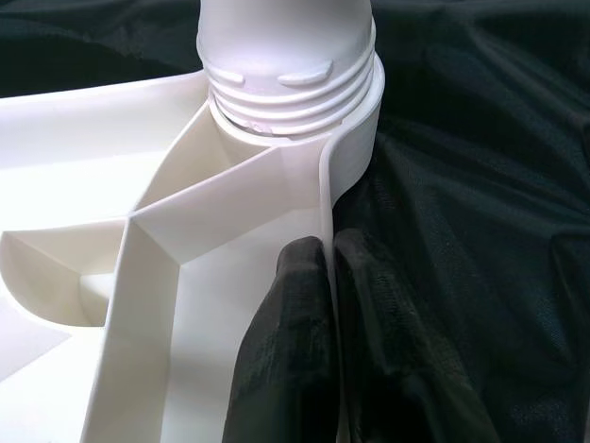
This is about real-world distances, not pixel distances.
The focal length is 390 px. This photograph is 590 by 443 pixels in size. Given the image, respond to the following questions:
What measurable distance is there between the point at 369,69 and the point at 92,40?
0.16 m

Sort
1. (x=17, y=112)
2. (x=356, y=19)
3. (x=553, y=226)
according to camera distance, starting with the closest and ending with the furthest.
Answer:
(x=356, y=19)
(x=553, y=226)
(x=17, y=112)

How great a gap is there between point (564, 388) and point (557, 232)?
4.9 cm

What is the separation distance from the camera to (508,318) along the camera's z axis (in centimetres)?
12.1

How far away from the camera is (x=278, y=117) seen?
11.1 centimetres

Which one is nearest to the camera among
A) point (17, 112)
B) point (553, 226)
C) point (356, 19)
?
point (356, 19)

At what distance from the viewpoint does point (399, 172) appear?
142 mm

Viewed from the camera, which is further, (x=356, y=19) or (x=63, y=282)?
(x=63, y=282)

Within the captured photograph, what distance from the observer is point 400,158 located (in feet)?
0.47

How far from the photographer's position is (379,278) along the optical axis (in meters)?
0.07

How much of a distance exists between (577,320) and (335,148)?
9.0 cm

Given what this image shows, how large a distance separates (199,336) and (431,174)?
0.10m

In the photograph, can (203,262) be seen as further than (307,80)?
Yes

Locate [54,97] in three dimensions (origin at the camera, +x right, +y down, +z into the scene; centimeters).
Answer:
(-10.7, -5.5, 17.1)

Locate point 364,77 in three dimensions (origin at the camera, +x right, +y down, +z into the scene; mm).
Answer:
(21, -42, 113)

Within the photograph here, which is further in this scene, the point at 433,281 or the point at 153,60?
the point at 153,60

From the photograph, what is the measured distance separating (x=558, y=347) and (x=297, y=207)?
0.10 meters

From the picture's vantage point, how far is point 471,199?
0.457ft

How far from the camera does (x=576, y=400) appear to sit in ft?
0.36

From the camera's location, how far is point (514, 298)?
123 mm

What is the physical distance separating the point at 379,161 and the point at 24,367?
15.2cm

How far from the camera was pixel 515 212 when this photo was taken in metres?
0.14

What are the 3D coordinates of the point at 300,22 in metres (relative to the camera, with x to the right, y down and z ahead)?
(0.001, -0.049, 0.095)
